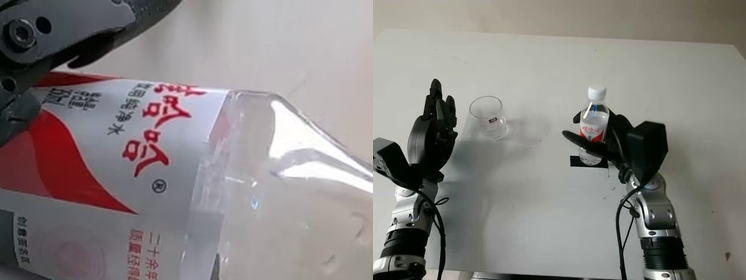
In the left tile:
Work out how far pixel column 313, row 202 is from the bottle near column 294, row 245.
0.8cm
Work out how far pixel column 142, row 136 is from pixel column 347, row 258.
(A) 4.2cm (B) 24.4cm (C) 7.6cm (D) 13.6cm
A
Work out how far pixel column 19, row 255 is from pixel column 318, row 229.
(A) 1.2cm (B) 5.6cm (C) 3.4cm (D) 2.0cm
B
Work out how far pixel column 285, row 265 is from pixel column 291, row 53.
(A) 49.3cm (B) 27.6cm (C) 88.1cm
A
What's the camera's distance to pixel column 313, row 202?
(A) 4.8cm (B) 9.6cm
B
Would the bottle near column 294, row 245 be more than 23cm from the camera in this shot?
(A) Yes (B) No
B
